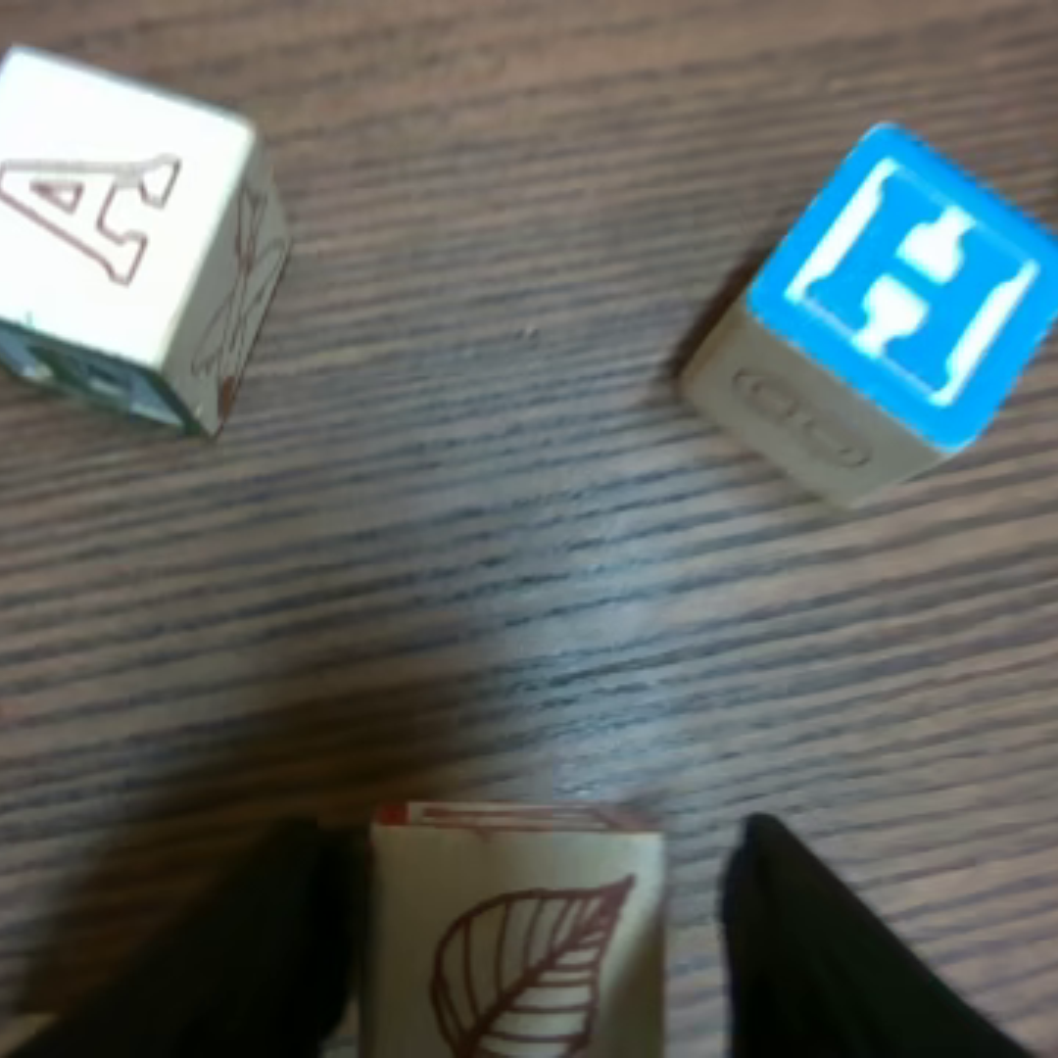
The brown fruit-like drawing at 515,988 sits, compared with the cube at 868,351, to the left in the photo.
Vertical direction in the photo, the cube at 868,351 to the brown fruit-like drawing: down.
